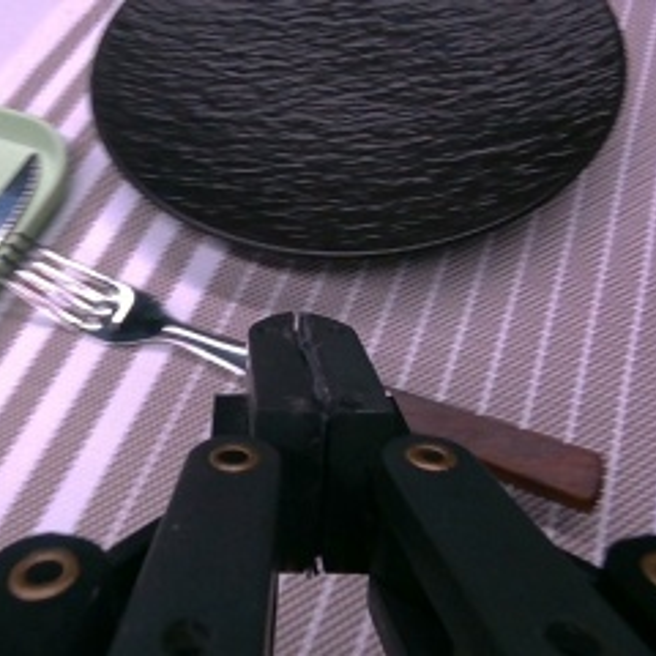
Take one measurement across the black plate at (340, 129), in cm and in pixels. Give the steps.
Real size ≈ 18.4 cm
Opposite edges: (99, 128), (610, 128)
Size in the image = 610 - 99 = 511 px
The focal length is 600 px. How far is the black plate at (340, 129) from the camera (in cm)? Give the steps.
Depth = focal length × real size / size in the image = 600 × 18.4 / 511 = 21.6 cm
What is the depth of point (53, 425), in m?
0.20
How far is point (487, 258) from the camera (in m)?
0.21
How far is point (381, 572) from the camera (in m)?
0.07
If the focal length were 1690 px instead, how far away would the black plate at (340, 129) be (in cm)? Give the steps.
Depth = focal length × real size / size in the image = 1690 × 18.4 / 511 = 60.9 cm
